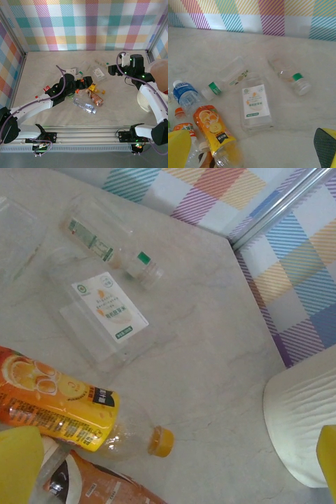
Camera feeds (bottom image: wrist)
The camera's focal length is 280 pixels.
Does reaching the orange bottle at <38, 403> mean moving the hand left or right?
Left
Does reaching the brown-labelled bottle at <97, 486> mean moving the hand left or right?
Left
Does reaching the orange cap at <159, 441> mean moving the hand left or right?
Left
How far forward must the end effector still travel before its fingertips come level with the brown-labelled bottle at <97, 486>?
8.7 centimetres
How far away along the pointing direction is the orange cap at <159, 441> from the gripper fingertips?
14.6 centimetres
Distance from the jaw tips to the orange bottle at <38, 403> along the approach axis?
11.1 centimetres
